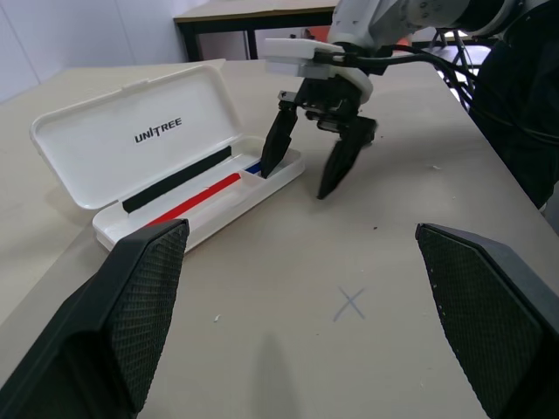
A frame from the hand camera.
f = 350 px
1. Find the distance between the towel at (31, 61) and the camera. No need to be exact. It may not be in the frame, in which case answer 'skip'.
skip
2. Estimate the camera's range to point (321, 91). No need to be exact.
12 in.
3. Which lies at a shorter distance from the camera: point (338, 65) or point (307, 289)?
Point (307, 289).
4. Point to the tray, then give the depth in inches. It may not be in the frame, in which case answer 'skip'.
(197, 202), 12 in
